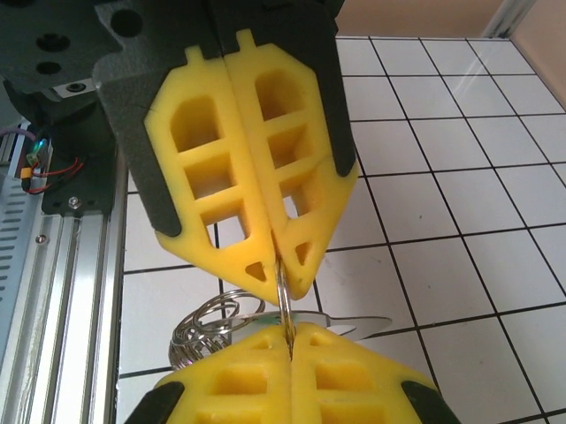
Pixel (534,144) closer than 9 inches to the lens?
no
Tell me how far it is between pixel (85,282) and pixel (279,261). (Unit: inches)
13.2 inches
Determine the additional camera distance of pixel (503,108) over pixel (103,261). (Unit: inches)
8.3 inches
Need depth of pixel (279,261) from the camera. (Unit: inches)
3.4 inches
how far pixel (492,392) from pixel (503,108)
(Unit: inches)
17.8 inches
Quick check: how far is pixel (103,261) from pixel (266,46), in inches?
13.9 inches
